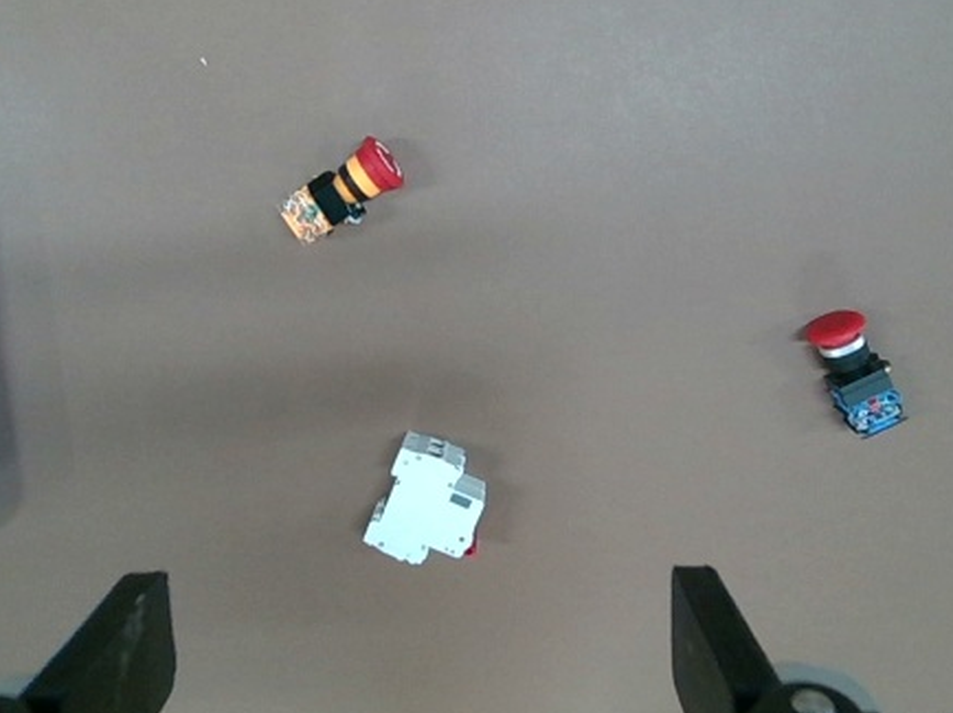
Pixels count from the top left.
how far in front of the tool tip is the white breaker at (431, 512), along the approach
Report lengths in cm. 39.0 cm along the approach axis.
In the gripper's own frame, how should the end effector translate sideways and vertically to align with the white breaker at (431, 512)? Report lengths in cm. Move 1.6 cm to the left and 14.4 cm down.
